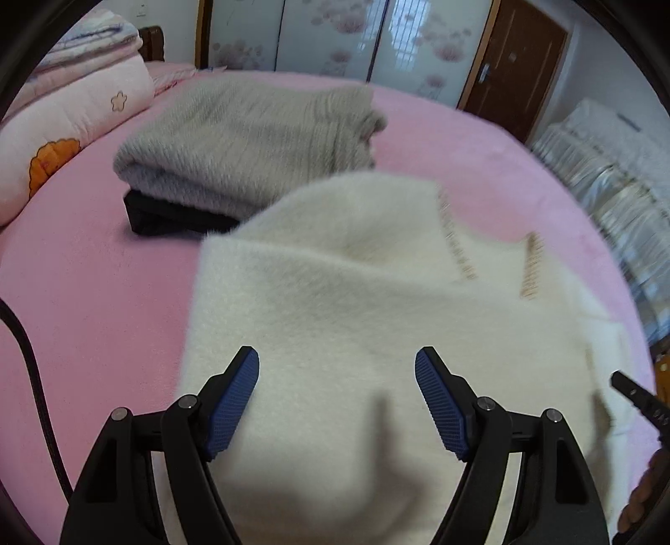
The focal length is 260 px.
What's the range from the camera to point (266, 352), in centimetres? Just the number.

12.6

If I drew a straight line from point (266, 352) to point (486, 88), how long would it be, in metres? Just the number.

2.834

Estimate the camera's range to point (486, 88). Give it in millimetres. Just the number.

1595

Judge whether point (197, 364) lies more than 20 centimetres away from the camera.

No

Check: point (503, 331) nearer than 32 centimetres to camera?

Yes

